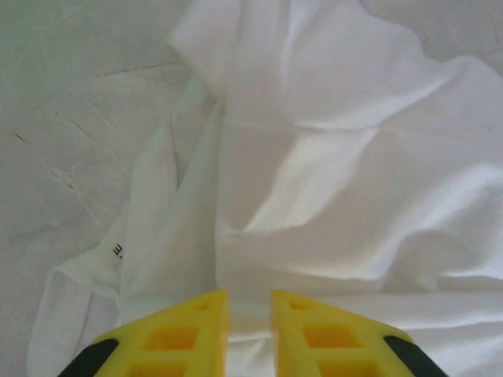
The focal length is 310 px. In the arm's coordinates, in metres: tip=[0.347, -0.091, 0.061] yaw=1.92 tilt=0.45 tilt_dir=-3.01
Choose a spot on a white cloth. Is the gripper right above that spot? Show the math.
White cloth: at (330, 157)
Going straight down, the gripper lands at: (245, 292)
Offset right in the image ~ 0.032 m
Offset up in the image ~ 0.046 m
Image right, in the arm's axes = (cos(yaw), sin(yaw)) = (cos(1.92), sin(1.92)) = (-0.342, 0.940)
Image up, in the arm's axes = (-sin(yaw), cos(yaw)) = (-0.940, -0.342)
Move = offset right * image right + offset up * image up = 0.032 * (-0.342, 0.940) + 0.046 * (-0.940, -0.342) = (-0.054, 0.014) m
Goal = tip + move = (0.347, -0.091) + (-0.054, 0.014) = (0.293, -0.077) m
Distance to move = sqrt((-0.054)**2 + 0.014**2) = 0.056 m
Lined up (within 0.02 m)? 0.056 >= 0.02, so no
